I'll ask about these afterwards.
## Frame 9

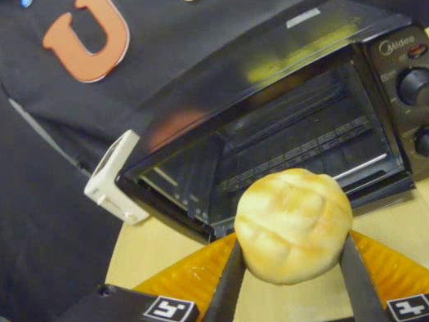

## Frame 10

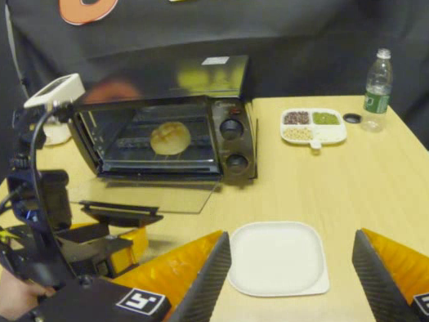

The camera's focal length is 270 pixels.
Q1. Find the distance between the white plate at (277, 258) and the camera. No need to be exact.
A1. 0.35 metres

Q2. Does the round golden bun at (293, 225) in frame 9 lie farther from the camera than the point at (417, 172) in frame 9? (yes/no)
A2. No

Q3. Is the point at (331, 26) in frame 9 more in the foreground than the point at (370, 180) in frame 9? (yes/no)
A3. Yes

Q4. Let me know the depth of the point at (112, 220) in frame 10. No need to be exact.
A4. 0.33 metres

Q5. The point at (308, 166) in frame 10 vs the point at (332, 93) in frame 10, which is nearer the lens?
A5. The point at (308, 166) in frame 10

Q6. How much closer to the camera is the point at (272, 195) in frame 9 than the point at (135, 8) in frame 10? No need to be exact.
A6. 0.57 metres

